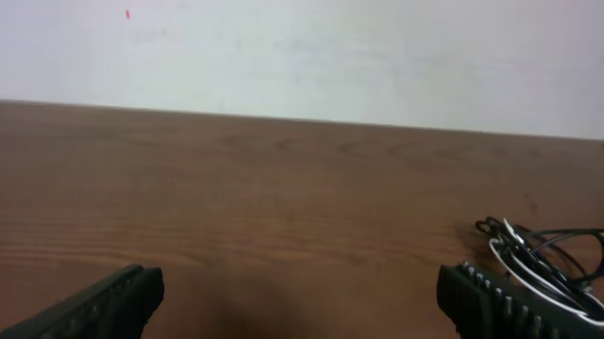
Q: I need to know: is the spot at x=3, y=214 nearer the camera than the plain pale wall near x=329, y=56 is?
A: Yes.
